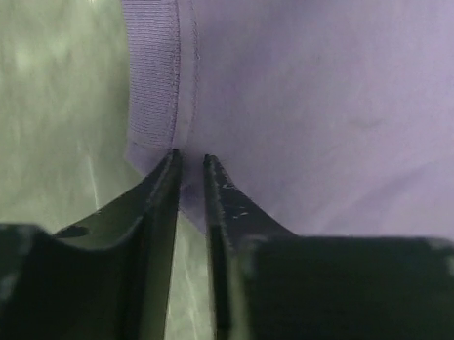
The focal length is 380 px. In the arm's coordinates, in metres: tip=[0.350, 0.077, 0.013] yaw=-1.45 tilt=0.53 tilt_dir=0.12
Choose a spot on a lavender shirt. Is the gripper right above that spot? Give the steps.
Lavender shirt: at (323, 26)
Spot straight below the gripper: (191, 157)
Gap right in the picture ≈ 0.047 m
Gap up in the picture ≈ 0.052 m
Picture right, in the arm's axes = (cos(yaw), sin(yaw)) = (cos(-1.45), sin(-1.45)) = (0.121, -0.993)
Picture up, in the arm's axes = (-sin(yaw), cos(yaw)) = (0.993, 0.121)
Move = gap right × picture right + gap up × picture up = 0.047 × (0.121, -0.993) + 0.052 × (0.993, 0.121) = (0.057, -0.040) m
Target = tip + move = (0.350, 0.077) + (0.057, -0.040) = (0.407, 0.037) m
Distance to move = √(0.057² + (-0.040)²) = 0.070 m
Lined up (within 0.02 m)? 0.070 ≥ 0.02, so no
